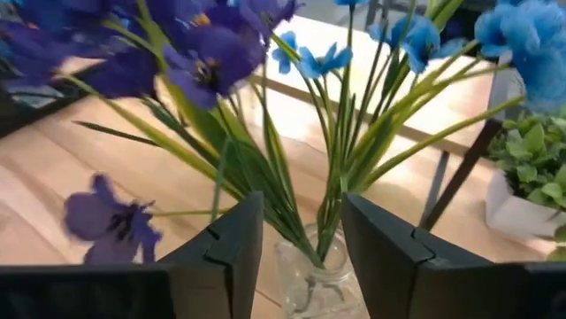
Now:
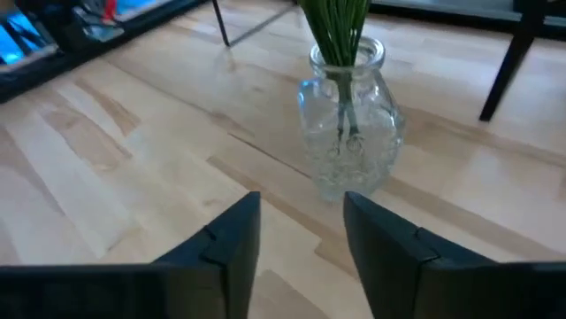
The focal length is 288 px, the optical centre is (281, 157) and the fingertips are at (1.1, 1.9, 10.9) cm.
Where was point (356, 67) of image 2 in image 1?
[330, 264]
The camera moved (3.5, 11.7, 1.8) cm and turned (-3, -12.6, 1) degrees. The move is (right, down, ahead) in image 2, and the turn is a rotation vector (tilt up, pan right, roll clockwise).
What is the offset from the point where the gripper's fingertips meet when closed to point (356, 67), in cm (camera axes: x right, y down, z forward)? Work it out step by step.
In image 1: (330, 264)
Lens distortion: small
Without the rotation = (330, 264) rotated by (3, 12.6, -1) degrees = (399, 252)
Shift in y = 252 - 67 = 185 px
Pixels from centre = 252 - 157 = 95 px
Depth = (focal length × move down - pixels from centre × move ahead) / shift = (288 × 11.7 - 95 × 1.8) / 185 = (3369.6 - 171) / 185 = 3198.6 / 185 = 17.3 cm
Right of the camera = (x - centre x) × depth / focal length = (356 - 281) × 17.3 / 288 = 4.5 cm
Down from the camera = (y - centre y) × depth / focal length = (67 - 157) × 17.3 / 288 = -5.4 cm
Offset = (right, down, depth) - fingertips = (4.5, -5.4, 17.3) - (1.1, 1.9, 10.9) = (3.4, -7.3, 6.4) cm
Between the fingers? no
